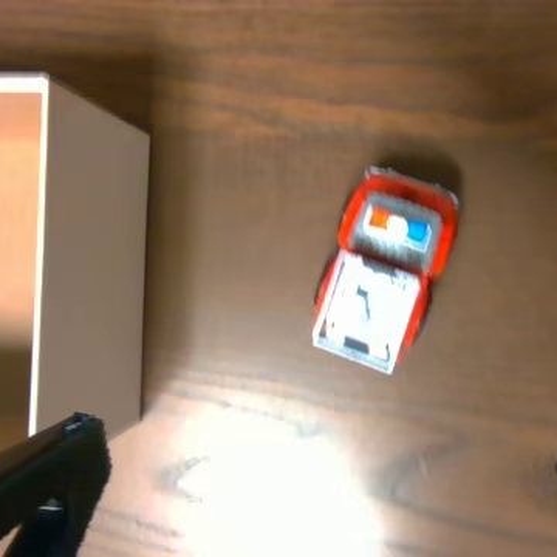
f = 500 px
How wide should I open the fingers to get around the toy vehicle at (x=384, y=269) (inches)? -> 1.8 inches
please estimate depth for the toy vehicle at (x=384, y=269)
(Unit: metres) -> 0.229 metres
